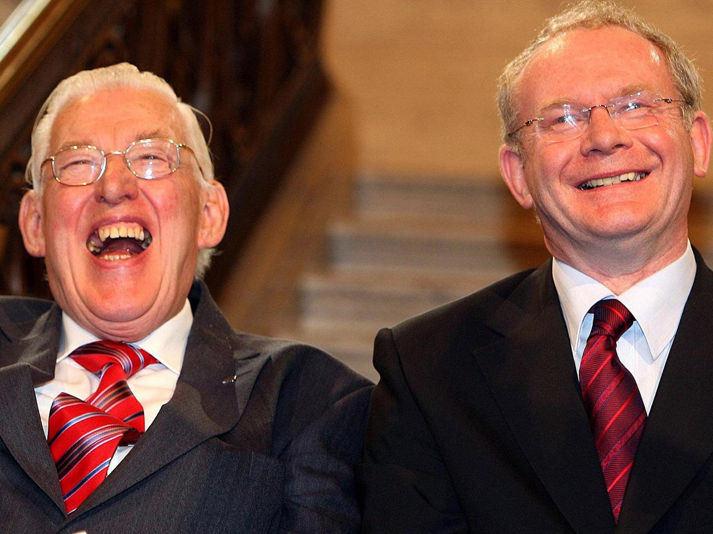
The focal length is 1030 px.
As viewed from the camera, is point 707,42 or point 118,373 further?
point 707,42

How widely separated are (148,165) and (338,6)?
12.5 ft

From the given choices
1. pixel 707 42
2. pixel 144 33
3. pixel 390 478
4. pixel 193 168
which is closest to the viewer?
pixel 390 478

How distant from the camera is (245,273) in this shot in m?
4.08

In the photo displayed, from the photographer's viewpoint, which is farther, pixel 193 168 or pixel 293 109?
pixel 293 109

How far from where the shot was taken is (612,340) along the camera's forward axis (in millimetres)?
2049

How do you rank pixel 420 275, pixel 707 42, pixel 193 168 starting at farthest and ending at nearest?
1. pixel 707 42
2. pixel 420 275
3. pixel 193 168

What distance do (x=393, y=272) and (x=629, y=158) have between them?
2152mm

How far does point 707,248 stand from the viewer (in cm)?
412

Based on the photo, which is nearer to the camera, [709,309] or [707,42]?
[709,309]

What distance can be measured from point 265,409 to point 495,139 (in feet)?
11.9

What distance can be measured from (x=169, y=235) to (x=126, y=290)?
0.51 feet

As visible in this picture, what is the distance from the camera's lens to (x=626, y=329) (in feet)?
6.81

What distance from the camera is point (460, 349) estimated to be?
7.14 ft

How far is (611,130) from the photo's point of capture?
6.88 ft

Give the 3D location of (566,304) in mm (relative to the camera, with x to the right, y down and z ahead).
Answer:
(446, 79, 2191)

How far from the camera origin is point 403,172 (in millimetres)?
4750

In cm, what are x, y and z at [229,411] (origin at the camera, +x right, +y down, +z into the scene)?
(-27, 30, 216)

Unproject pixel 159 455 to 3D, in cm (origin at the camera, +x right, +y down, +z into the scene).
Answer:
(-39, 37, 203)

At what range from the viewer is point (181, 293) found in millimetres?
2359

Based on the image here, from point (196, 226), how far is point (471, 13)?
3865 mm

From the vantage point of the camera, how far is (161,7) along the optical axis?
3.60 meters

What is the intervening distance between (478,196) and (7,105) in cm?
240
